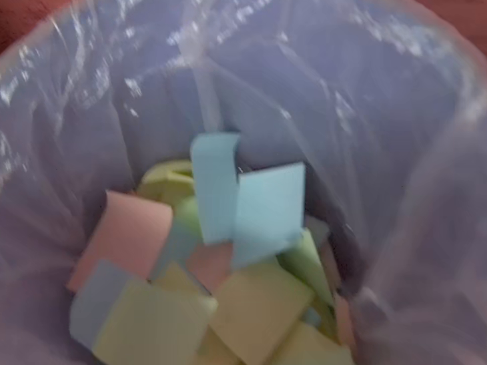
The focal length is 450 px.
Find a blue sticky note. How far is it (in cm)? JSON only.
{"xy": [213, 146], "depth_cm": 31.5}
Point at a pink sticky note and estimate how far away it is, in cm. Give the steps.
Pixel: (133, 227)
Edge pixels: (91, 235), (154, 263)
Apparent size = √((154 − 91)² + (263 − 235)²) = 69 px
Real size ≈ 4.9 cm
Distance = focal length × real size ÷ apparent size = 450 × 4.9 ÷ 69 = 32.0 cm
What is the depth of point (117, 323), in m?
0.27
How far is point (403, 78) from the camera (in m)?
0.21
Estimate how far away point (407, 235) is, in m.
0.22
